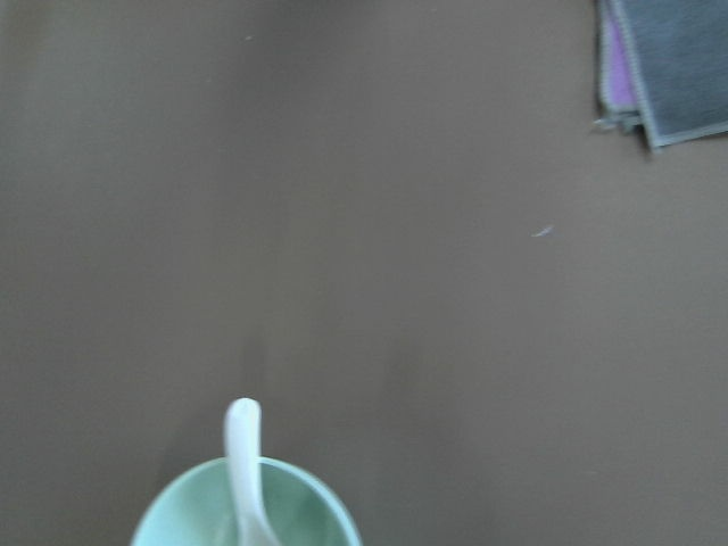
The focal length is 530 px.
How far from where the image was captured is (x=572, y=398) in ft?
1.012

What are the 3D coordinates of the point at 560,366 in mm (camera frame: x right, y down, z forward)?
(116, 57, 313)

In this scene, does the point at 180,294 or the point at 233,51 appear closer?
the point at 180,294

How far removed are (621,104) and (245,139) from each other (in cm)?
25.7

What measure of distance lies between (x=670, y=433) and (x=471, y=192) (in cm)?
18.2

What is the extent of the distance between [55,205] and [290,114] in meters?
0.199

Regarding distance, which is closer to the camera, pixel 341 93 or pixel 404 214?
pixel 404 214

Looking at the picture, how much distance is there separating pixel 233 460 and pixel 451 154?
0.234 meters

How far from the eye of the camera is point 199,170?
388mm

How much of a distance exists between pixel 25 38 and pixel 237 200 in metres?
0.260

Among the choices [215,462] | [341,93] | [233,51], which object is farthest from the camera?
[233,51]

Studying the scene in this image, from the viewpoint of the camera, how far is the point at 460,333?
1.077 ft

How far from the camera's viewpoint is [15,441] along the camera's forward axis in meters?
0.375

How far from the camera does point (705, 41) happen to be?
0.330 metres

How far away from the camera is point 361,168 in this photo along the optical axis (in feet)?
1.191

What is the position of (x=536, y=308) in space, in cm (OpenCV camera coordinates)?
(10.5, 2.3, 32.2)

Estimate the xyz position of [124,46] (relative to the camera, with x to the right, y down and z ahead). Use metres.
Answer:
(-0.195, -0.182, 0.425)

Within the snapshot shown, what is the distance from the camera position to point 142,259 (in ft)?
1.257

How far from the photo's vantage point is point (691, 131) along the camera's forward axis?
1.059ft

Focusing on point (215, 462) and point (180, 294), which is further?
point (180, 294)

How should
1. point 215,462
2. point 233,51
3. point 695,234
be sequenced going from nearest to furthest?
point 215,462 < point 695,234 < point 233,51

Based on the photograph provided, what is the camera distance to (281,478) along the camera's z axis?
0.300 meters

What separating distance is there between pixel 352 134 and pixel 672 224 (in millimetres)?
213
